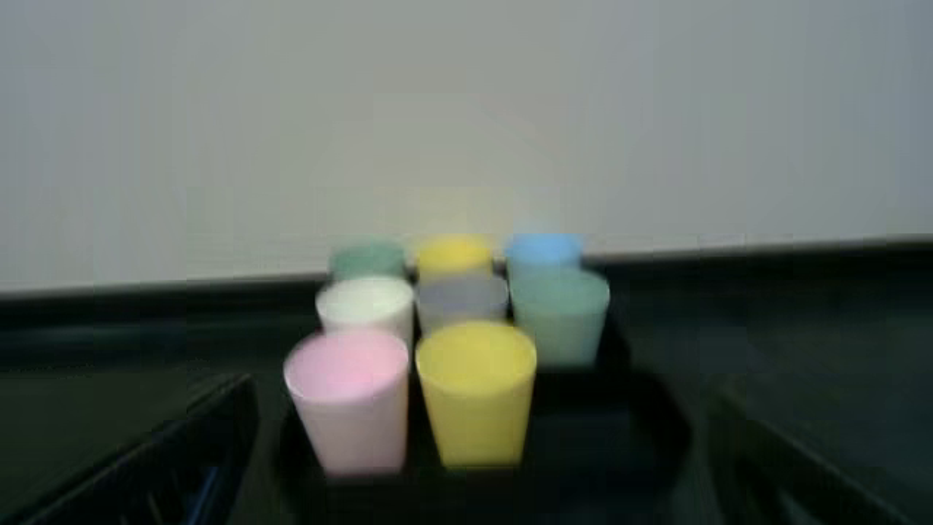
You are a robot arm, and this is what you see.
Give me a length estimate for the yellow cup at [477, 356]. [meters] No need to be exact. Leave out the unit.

0.09

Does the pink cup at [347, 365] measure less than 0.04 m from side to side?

no

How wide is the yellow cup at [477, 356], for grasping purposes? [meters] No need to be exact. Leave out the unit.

0.06

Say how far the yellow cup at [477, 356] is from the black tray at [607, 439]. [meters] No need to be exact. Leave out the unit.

0.11

